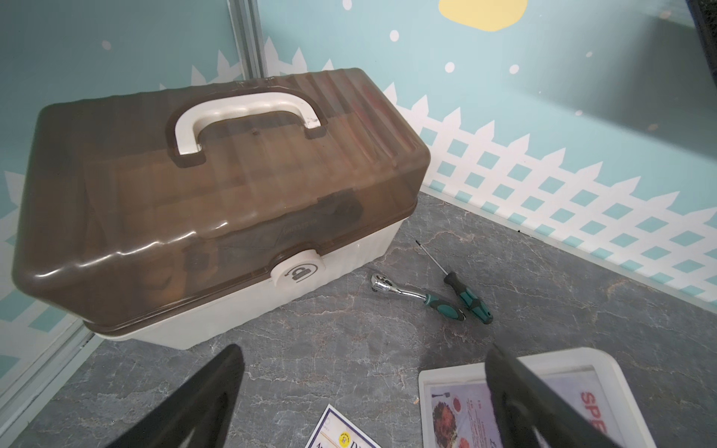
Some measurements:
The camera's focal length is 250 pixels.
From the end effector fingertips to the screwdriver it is 34 cm.
